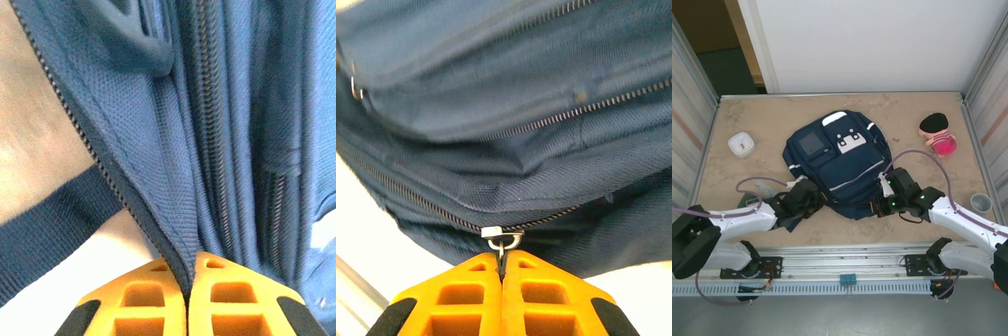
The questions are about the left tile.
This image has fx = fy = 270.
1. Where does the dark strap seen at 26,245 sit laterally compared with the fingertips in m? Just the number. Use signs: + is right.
-0.055
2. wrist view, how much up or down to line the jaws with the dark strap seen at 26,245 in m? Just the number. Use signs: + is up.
+0.007
